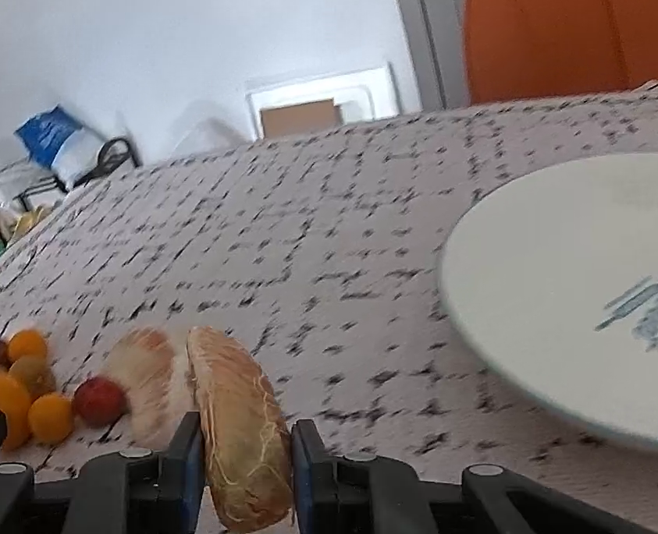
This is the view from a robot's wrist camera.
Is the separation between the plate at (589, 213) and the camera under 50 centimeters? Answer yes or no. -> Yes.
